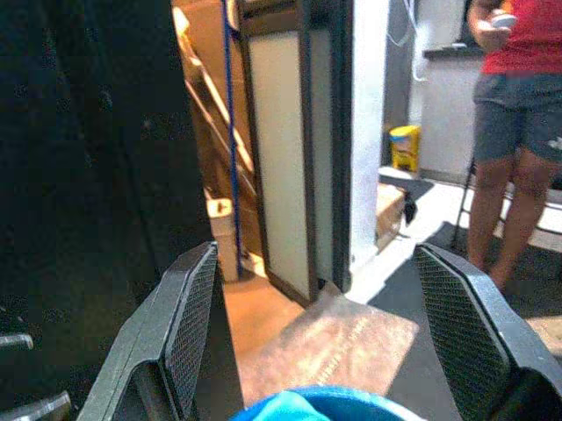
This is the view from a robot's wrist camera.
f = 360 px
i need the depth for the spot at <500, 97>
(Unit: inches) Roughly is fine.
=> 45 inches
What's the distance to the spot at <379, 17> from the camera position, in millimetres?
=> 1090 millimetres
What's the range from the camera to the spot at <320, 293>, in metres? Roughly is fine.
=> 1.25 metres
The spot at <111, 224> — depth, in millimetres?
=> 379 millimetres
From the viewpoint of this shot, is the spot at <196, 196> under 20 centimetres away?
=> no
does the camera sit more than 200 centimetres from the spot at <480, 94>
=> no
